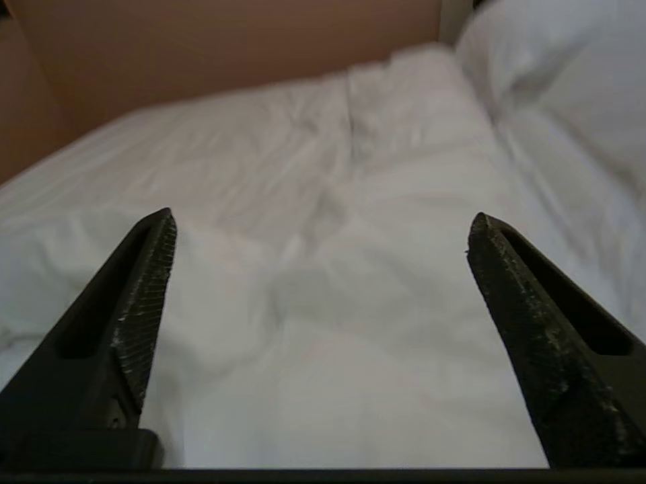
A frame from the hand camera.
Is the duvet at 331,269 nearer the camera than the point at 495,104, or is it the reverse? the duvet at 331,269
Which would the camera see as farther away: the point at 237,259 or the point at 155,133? the point at 155,133
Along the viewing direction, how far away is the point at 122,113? about 102.9 inches
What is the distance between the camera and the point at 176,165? about 50.5 inches
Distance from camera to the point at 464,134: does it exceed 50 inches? nope
